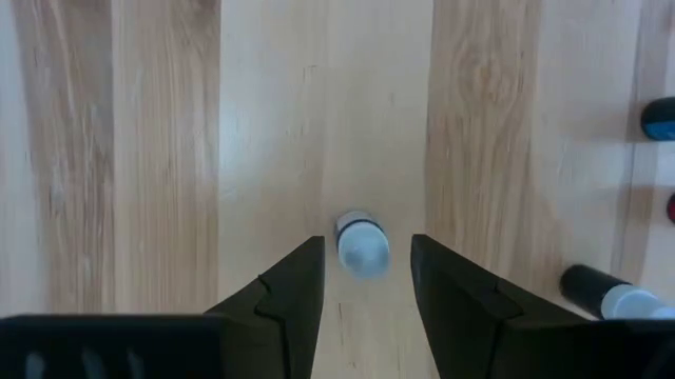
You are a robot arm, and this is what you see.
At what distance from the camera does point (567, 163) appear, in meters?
~0.151 meters.
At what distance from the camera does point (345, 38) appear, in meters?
~0.141 meters.
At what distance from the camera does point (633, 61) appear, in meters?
~0.148 meters.
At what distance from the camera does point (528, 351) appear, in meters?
~0.051 meters.
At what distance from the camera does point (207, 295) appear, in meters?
~0.149 meters.
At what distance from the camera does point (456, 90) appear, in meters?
~0.145 meters.
